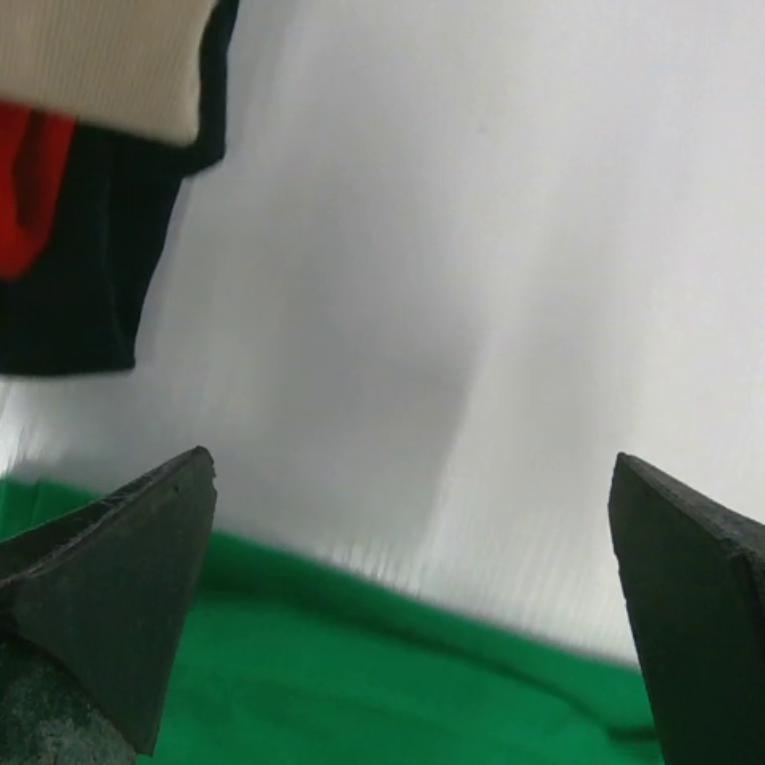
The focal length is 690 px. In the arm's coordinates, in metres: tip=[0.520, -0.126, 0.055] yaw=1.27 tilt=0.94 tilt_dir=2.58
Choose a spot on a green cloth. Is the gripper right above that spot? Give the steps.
Green cloth: at (330, 673)
Spot straight below the gripper: (360, 452)
Offset right in the image ≈ -0.008 m
Offset up in the image ≈ -0.060 m
Image right, in the arm's axes = (cos(yaw), sin(yaw)) = (cos(1.27), sin(1.27)) = (0.296, 0.955)
Image up, in the arm's axes = (-sin(yaw), cos(yaw)) = (-0.955, 0.296)
Move = offset right × image right + offset up × image up = -0.008 × (0.296, 0.955) + (-0.060) × (-0.955, 0.296) = (0.055, -0.025) m
Goal = tip + move = (0.520, -0.126) + (0.055, -0.025) = (0.575, -0.151) m
Distance to move = √(0.055² + (-0.025)²) = 0.060 m
Lined up (within 0.02 m)? 0.060 ≥ 0.02, so no
